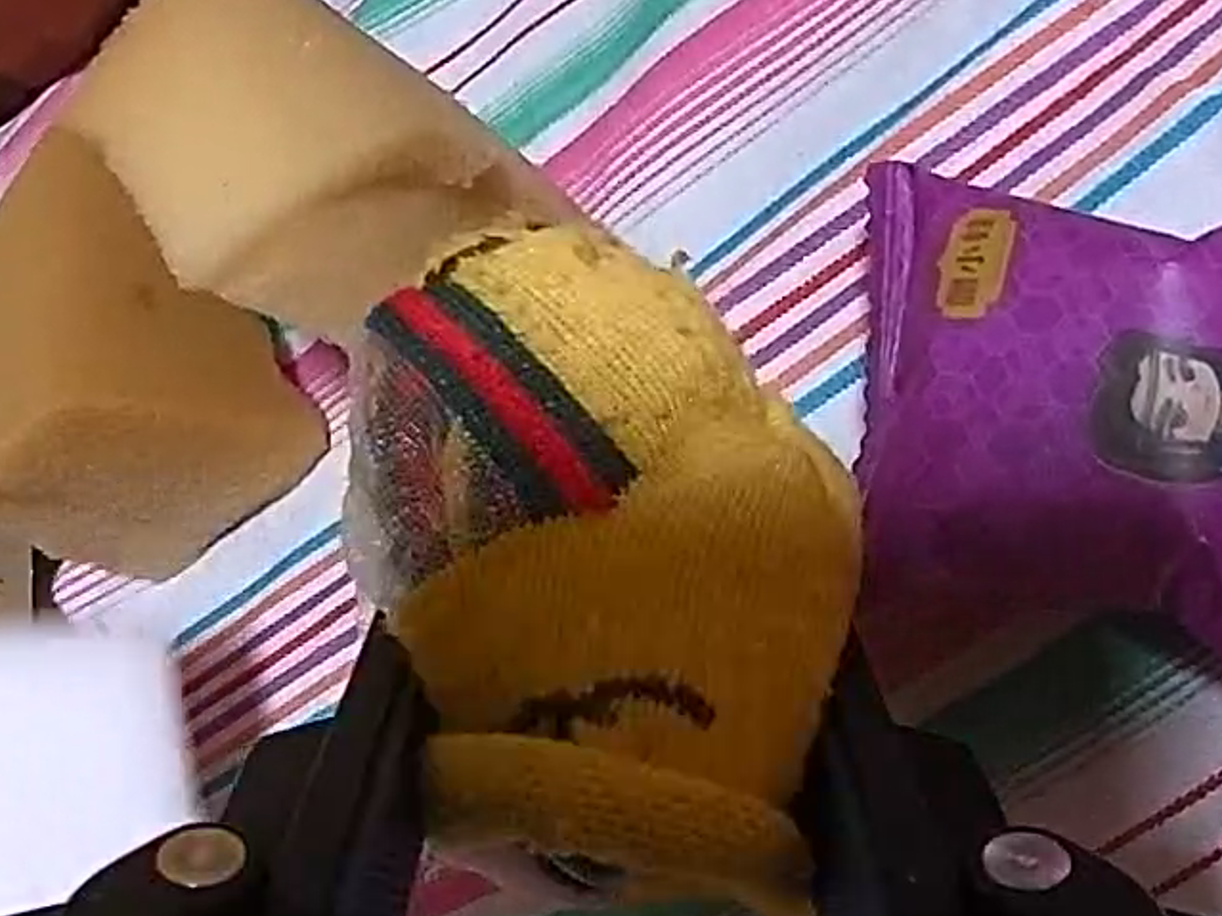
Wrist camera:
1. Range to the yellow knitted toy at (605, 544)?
9.9 centimetres.
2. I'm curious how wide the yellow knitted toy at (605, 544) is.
Around 4.8 centimetres, I'd say.
